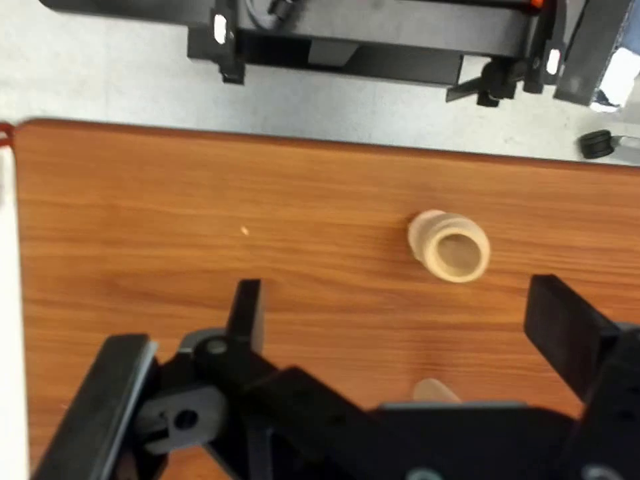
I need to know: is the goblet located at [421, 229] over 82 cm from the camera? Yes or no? no
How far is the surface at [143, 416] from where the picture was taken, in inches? 4.0 in
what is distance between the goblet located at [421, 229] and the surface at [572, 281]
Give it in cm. 16.9 cm
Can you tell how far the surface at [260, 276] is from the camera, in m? 0.424 m
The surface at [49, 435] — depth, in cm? 44.4 cm
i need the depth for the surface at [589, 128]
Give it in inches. 48.0 in
